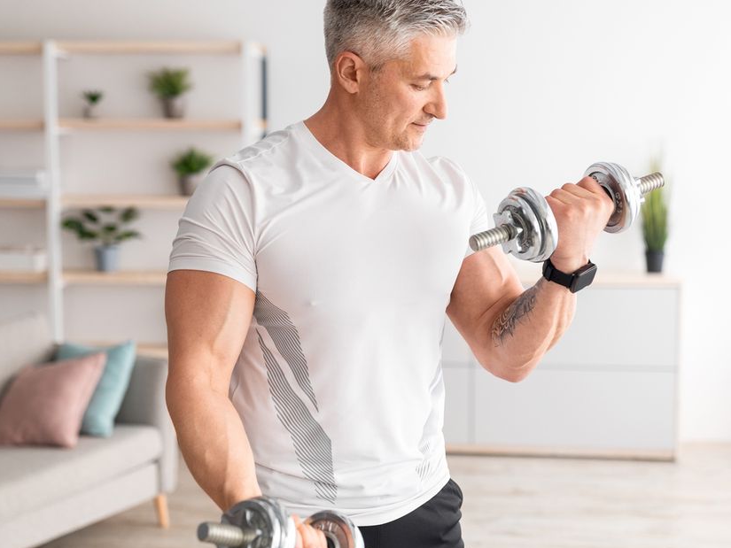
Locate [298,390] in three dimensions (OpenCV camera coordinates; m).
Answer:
(-0.09, 0.16, 1.32)

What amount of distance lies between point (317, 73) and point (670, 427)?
2381 mm

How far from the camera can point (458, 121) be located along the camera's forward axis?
489 centimetres

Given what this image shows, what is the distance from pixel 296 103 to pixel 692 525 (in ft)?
8.83

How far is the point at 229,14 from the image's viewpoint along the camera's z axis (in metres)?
4.96

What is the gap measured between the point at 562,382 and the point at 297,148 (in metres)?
3.43

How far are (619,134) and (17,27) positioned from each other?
3089 millimetres

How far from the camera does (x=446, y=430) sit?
4.68 m

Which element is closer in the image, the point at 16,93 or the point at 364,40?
the point at 364,40

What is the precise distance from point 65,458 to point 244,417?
2.13 metres

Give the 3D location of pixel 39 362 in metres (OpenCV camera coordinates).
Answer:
(-1.26, 0.34, 3.82)

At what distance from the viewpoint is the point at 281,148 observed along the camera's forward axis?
1346mm

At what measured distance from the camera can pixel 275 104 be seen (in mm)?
4988

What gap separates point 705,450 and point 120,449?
281cm

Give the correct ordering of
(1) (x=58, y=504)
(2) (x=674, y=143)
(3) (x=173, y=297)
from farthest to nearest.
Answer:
(2) (x=674, y=143)
(1) (x=58, y=504)
(3) (x=173, y=297)

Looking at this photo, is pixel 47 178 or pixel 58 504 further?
pixel 47 178

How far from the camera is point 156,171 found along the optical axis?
5.02 m

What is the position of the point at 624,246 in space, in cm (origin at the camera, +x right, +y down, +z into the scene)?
(126, -13, 486)

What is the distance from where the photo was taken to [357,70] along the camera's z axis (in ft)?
4.30

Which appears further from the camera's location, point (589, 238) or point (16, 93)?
point (16, 93)

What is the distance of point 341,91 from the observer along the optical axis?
1350 mm

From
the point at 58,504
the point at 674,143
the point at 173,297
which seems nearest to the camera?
the point at 173,297

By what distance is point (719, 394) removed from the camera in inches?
192
